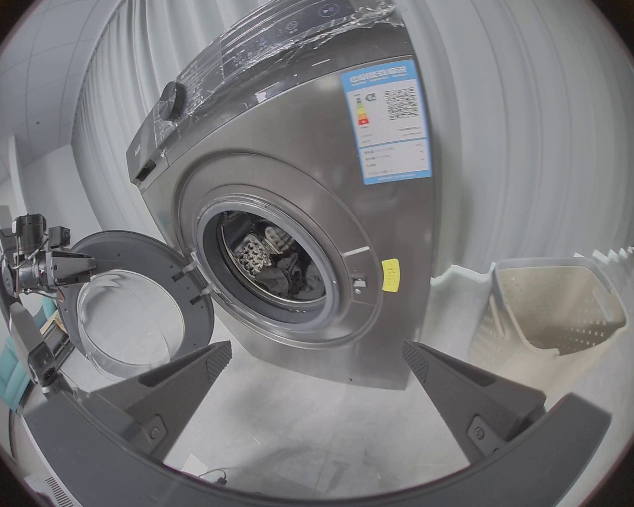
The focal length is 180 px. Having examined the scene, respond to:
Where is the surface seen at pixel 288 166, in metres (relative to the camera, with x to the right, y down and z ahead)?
(-0.032, -0.099, 0.197)

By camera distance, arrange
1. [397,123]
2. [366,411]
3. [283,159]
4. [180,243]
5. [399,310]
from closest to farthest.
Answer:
1. [397,123]
2. [283,159]
3. [399,310]
4. [180,243]
5. [366,411]

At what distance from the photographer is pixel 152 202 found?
13.13 inches

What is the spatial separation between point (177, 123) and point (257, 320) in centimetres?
46.2

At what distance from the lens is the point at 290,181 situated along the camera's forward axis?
0.209 meters

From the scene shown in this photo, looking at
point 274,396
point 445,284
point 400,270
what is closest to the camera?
point 400,270

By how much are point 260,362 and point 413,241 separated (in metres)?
0.747

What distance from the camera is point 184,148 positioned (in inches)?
8.52

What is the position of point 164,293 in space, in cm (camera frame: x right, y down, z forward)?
(-36.3, 9.7, 35.5)

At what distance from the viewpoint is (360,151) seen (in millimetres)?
161

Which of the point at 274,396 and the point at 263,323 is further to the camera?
the point at 274,396

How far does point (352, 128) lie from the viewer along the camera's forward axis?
5.92 inches

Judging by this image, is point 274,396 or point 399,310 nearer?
point 399,310

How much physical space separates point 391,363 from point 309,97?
0.485m

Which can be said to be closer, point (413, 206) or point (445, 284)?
point (413, 206)

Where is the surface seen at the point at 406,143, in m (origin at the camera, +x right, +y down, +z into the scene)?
(0.082, -0.100, 0.142)

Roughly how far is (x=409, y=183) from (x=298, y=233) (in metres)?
0.150

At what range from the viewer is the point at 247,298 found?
0.457m

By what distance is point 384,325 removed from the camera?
0.294m

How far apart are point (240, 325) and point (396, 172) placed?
55.8 cm

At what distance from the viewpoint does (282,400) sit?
1.701ft

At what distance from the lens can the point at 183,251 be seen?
392mm

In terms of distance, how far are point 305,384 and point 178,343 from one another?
427mm
